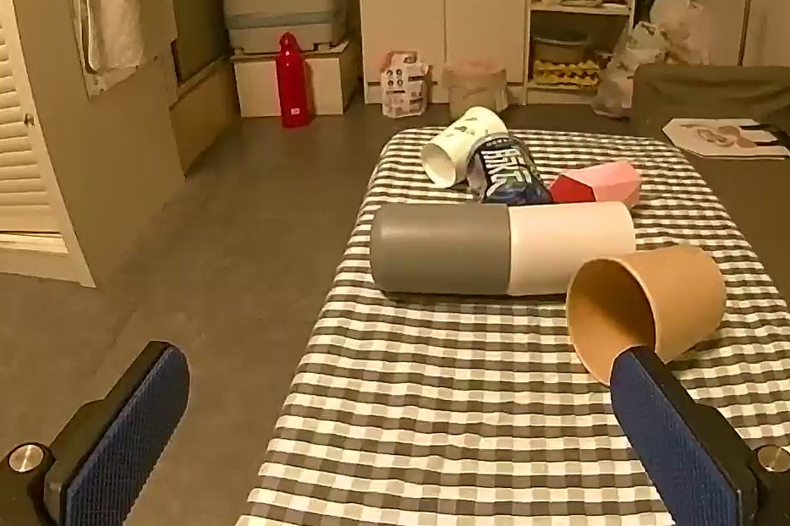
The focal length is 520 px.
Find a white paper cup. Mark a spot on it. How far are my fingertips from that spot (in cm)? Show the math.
Where the fingertips would meet: at (396, 336), depth ≈ 13.1 cm
White paper cup: at (447, 150), depth ≈ 53.0 cm
Ahead = object depth - fingertip depth = 53.0 - 13.1 = 39.9 cm
Right of the fingertips ≈ 5.2 cm
Down from the fingertips ≈ -8.6 cm
Total distance = sqrt(ahead^2 + right^2 + down^2) = sqrt(39.9^2 + 5.2^2 + (-8.6)^2) = 41.1 cm
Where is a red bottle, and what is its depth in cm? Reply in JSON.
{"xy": [292, 70], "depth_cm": 199.9}
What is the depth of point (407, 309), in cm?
39.3
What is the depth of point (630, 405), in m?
0.094
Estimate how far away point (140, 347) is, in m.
1.024
